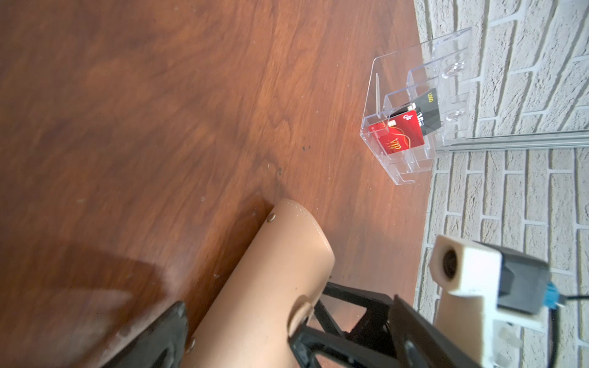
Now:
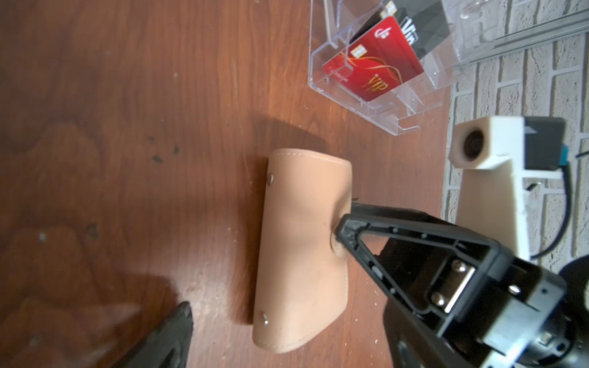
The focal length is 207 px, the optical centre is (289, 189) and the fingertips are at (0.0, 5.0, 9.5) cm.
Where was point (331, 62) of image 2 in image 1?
[374, 125]
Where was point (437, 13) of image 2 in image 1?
[435, 114]
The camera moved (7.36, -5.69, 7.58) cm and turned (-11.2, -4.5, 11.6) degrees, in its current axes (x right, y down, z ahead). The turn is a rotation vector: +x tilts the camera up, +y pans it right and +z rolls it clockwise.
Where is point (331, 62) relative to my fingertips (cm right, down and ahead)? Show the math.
Same point in image 1: (374, 125)
Lens distortion: small
Without the rotation = (374, 125) rotated by (11.2, 4.5, -11.6) degrees = (382, 54)
Shift in x = 382 - 331 = 51 px
Pixels from centre = 382 - 289 = 93 px
Depth = (focal length * move right - pixels from centre * move ahead) / shift = (207 * 7.36 - 93 * 7.58) / 51 = (1523.52 - 704.94) / 51 = 818.58 / 51 = 16.1 cm
Right of the camera ~ 3.3 cm
Down from the camera ~ -9.3 cm
From the fingertips = (right, down, depth) - fingertips = (3.3, -9.3, 16.1) - (0.0, 5.0, 9.5) = (3.3, -14.3, 6.6) cm
Would closing now pinch that exact spot? no
